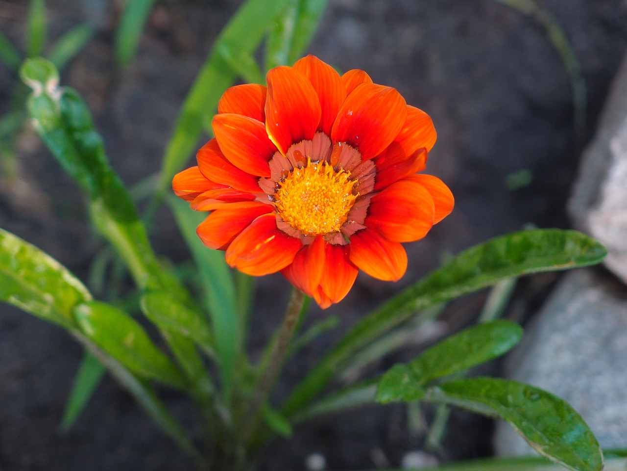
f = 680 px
Do you know how wide the flower disc florets at (315, 198) is? [centimetres] Leave out the unit.
2.1

Checking: how far is the flower disc florets at (315, 198) from my camera right now? [centimetres] Leave out the unit.
17.2

How far into the scene is the flower stem at (276, 356), counting from the camera? [centimetres] Leave out the unit.
19.1

The flower stem at (276, 356): how wide? [centimetres] Leave out the unit.
0.4

Tell me which of the orange petal at (290, 107) and the green leaf at (452, 287) is more distant from the lens.
green leaf

Teleop here, how wide is the orange petal at (290, 107) so I can set the jaws? [centimetres] Leave out the unit.
1.3

